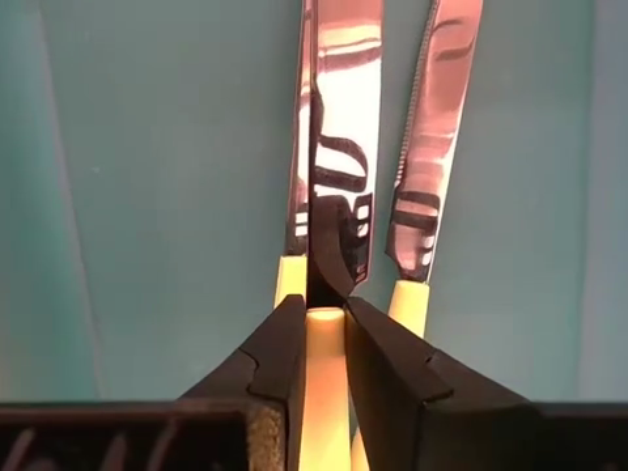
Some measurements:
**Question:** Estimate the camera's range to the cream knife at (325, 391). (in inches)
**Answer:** 4.1

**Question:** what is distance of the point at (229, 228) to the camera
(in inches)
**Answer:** 5.6

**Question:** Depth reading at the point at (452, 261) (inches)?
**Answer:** 5.8

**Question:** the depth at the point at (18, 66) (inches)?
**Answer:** 5.1

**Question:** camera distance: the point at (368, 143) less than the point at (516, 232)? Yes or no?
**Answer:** Yes

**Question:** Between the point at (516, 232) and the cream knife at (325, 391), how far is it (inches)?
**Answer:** 3.5

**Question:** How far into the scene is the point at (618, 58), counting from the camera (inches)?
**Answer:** 5.5

